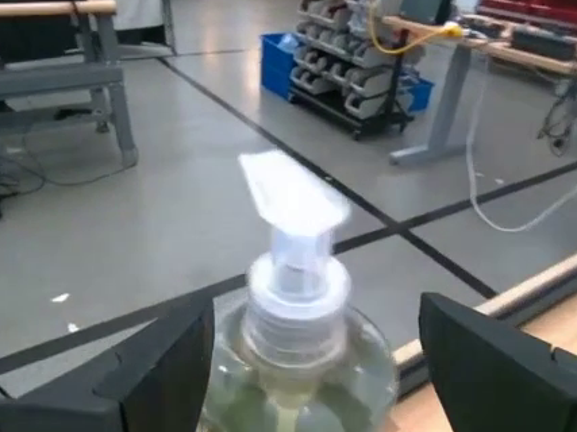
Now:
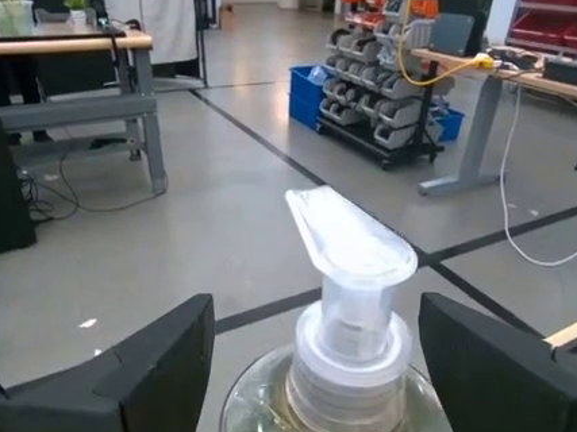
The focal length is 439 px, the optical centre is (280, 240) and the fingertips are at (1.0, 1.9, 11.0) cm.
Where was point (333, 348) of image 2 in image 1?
[281, 289]
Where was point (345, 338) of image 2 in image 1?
[291, 279]
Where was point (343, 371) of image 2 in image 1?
[290, 307]
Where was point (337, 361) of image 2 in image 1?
[284, 299]
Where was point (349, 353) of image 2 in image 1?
[294, 291]
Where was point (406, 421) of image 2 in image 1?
[347, 351]
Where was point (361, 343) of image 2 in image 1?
[305, 282]
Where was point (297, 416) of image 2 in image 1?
[254, 352]
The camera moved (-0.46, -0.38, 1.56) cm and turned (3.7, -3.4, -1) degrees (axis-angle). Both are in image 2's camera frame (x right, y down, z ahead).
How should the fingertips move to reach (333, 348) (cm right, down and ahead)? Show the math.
Match in image 1: (281, 289)
Lens distortion: small
Without the rotation = (281, 289) rotated by (-3.7, 3.4, 1) degrees = (306, 318)
Disparity in y = 318 − 348 = -30 px
Pixels from centre = 318 − 240 = 78 px
Depth = (focal length × move down − pixels from centre × move ahead) ÷ disparity = (439 × (-0.38) − 78 × 1.56) ÷ (-30) = (-166.82 − 121.68) ÷ (-30) = -288.5 ÷ (-30) = 9.6 cm
Right of the camera = (x − centre x) × depth ÷ focal length = (333 − 280) × 9.6 ÷ 439 = 1.2 cm
Down from the camera = (y − centre y) × depth ÷ focal length = (348 − 240) × 9.6 ÷ 439 = 2.4 cm
Offset = (right, down, depth) − fingertips = (1.2, 2.4, 9.6) − (1.0, 1.9, 11.0) = (0.2, 0.5, -1.4) cm
Between the fingers? yes
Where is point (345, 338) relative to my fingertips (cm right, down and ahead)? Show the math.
Match in image 1: (291, 279)
Lens distortion: small
Without the rotation = (291, 279) rotated by (-3.7, 3.4, 1) degrees = (316, 308)
Disparity in y = 308 − 338 = -30 px
Pixels from centre = 308 − 240 = 68 px
Depth = (focal length × move down − pixels from centre × move ahead) ÷ disparity = (439 × (-0.38) − 68 × 1.56) ÷ (-30) = (-166.82 − 106.08) ÷ (-30) = -272.9 ÷ (-30) = 9.1 cm
Right of the camera = (x − centre x) × depth ÷ focal length = (345 − 280) × 9.1 ÷ 439 = 1.3 cm
Down from the camera = (y − centre y) × depth ÷ focal length = (338 − 240) × 9.1 ÷ 439 = 2.0 cm
Offset = (right, down, depth) − fingertips = (1.3, 2.0, 9.1) − (1.0, 1.9, 11.0) = (0.3, 0.1, -1.9) cm
Between the fingers? yes
